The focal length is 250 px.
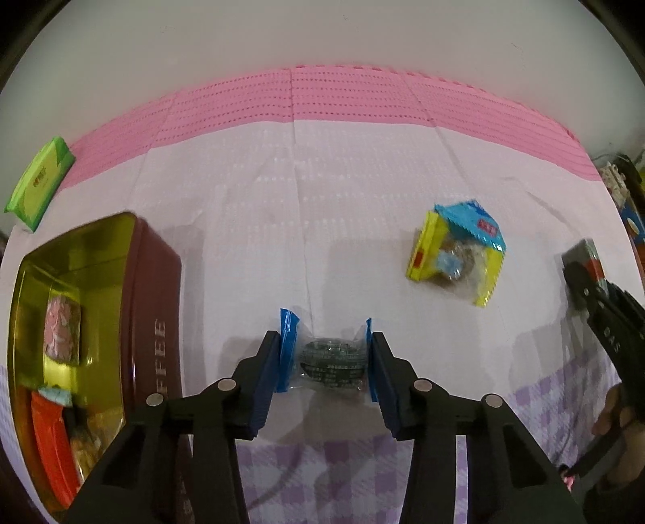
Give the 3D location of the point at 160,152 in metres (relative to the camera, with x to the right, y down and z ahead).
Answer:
(-0.162, -0.119, 0.186)

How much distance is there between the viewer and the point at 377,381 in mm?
91

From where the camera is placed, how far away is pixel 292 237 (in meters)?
0.149

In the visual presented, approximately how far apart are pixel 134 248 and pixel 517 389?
0.768 feet

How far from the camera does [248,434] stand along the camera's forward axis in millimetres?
60

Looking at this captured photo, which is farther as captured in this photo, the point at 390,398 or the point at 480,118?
the point at 480,118

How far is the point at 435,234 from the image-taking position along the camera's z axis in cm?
13.1

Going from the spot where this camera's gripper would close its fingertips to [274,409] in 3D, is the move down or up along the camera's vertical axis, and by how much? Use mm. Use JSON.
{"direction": "down", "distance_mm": 35}

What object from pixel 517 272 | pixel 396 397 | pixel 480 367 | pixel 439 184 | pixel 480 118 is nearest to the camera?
pixel 396 397

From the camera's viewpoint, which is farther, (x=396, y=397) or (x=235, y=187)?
(x=235, y=187)

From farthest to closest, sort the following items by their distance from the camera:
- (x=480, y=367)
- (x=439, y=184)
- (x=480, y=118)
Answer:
(x=480, y=118)
(x=439, y=184)
(x=480, y=367)

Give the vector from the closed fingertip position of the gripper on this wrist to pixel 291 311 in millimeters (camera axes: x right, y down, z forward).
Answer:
(-17, -14, 0)

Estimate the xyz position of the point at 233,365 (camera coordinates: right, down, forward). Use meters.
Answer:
(-0.047, 0.049, 0.118)

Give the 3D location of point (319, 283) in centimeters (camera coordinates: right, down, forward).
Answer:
(-0.2, 0.6, 13.7)

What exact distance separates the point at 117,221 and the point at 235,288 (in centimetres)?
8.0

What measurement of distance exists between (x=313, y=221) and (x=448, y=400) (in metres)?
0.124

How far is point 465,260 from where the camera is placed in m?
0.123

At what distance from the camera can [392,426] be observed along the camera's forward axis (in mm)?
67

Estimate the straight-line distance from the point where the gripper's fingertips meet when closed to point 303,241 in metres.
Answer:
0.057

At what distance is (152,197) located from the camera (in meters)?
0.163

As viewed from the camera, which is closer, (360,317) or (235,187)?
(360,317)

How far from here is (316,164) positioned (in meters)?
0.175

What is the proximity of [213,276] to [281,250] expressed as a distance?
44 mm

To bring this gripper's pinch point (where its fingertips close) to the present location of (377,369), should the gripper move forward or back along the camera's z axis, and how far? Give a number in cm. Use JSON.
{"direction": "back", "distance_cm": 3.8}

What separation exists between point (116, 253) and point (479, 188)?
0.844ft

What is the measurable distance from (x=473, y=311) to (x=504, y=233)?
0.079 metres

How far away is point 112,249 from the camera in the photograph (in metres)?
0.089
